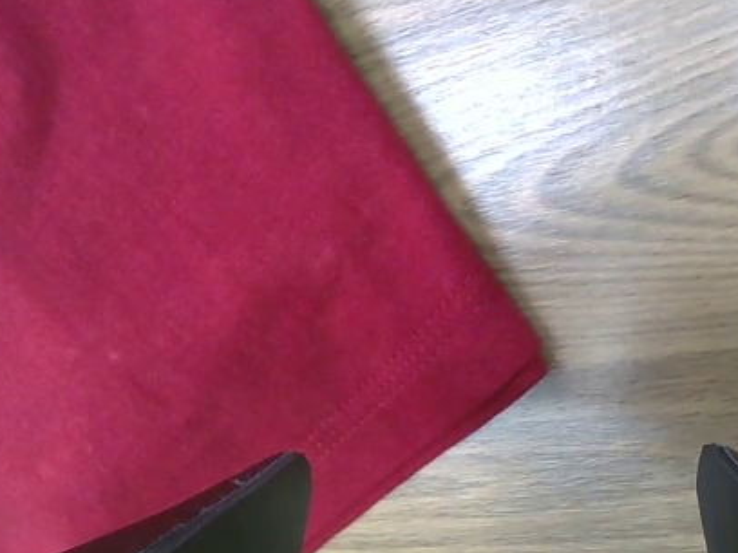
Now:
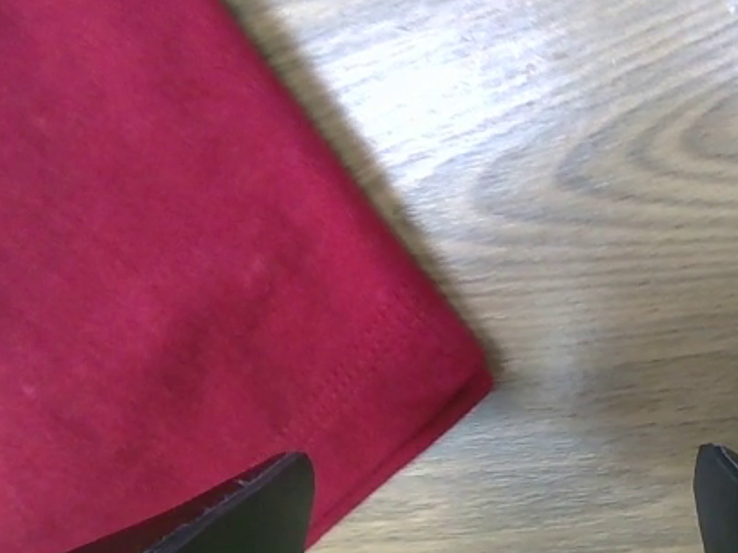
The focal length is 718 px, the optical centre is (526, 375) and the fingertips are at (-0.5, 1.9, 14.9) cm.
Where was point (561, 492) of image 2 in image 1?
[606, 476]
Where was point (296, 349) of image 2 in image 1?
[359, 333]
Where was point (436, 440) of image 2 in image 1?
[489, 420]
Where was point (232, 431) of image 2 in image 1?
[293, 406]
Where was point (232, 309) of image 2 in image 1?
[301, 293]
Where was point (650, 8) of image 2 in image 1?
[715, 20]
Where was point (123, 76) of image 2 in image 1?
[220, 70]
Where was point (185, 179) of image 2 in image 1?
[266, 168]
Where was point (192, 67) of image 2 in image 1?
[284, 65]
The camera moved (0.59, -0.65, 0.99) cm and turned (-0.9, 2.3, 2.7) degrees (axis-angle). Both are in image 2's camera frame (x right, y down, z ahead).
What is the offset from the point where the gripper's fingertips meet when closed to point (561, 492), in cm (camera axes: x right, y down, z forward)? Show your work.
Match in image 1: (606, 476)
Lens distortion: small
Without the rotation = (606, 476) rotated by (0.9, -2.3, -2.7) degrees = (581, 461)
Disparity in y = 461 - 492 = -31 px
Pixels from centre = 461 - 375 = 86 px
Depth = (focal length × move down - pixels from centre × move ahead) / disparity = (718 × (-0.65) - 86 × 0.99) / (-31) = (-466.7 - 85.14) / (-31) = -551.84 / (-31) = 17.8 cm
Right of the camera = (x - centre x) × depth / focal length = (561 - 526) × 17.8 / 718 = 0.9 cm
Down from the camera = (y - centre y) × depth / focal length = (492 - 375) × 17.8 / 718 = 2.9 cm
From the fingertips = (right, down, depth) - fingertips = (0.9, 2.9, 17.8) - (-0.5, 1.9, 14.9) = (1.4, 1.0, 2.9) cm
Between the fingers? no
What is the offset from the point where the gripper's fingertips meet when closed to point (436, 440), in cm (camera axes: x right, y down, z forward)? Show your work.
Match in image 1: (489, 420)
Lens distortion: small
Without the rotation = (489, 420) rotated by (0.9, -2.3, -2.7) degrees = (462, 411)
Disparity in y = 411 - 440 = -29 px
Pixels from centre = 411 - 375 = 36 px
Depth = (focal length × move down - pixels from centre × move ahead) / disparity = (718 × (-0.65) - 36 × 0.99) / (-29) = (-466.7 - 35.64) / (-29) = -502.34 / (-29) = 17.3 cm
Right of the camera = (x - centre x) × depth / focal length = (436 - 526) × 17.3 / 718 = -2.2 cm
Down from the camera = (y - centre y) × depth / focal length = (440 - 375) × 17.3 / 718 = 1.6 cm
From the fingertips = (right, down, depth) - fingertips = (-2.2, 1.6, 17.3) - (-0.5, 1.9, 14.9) = (-1.7, -0.3, 2.4) cm
Between the fingers? no
